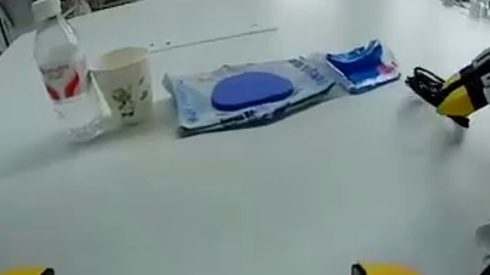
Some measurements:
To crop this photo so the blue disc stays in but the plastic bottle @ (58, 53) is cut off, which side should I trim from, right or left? Left
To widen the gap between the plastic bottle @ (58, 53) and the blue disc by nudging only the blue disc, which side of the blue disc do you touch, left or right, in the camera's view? Left
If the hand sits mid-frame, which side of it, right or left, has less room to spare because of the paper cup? Left
